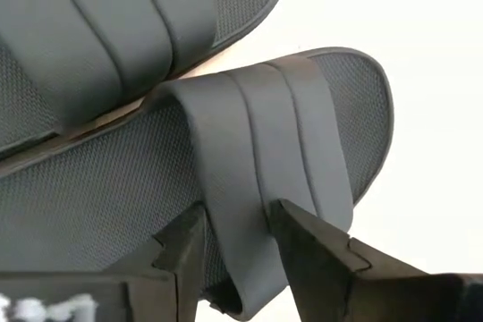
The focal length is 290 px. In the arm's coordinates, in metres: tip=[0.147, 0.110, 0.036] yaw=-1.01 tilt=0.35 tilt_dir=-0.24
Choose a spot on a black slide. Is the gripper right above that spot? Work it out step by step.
Black slide: at (245, 137)
Spot straight below the gripper: (239, 211)
Error right in the picture ≈ 0.002 m
Error up in the picture ≈ 0.028 m
Picture right, in the arm's axes = (cos(yaw), sin(yaw)) = (cos(-1.01), sin(-1.01)) = (0.532, -0.847)
Picture up, in the arm's axes = (-sin(yaw), cos(yaw)) = (0.847, 0.532)
Move = error right × picture right + error up × picture up = 0.002 × (0.532, -0.847) + 0.028 × (0.847, 0.532) = (0.025, 0.013) m
New position = tip + move = (0.147, 0.110) + (0.025, 0.013) = (0.172, 0.123) m
Distance to move = √(0.025² + 0.013²) = 0.028 m
Lined up (within 0.02 m)? 0.028 ≥ 0.02, so no
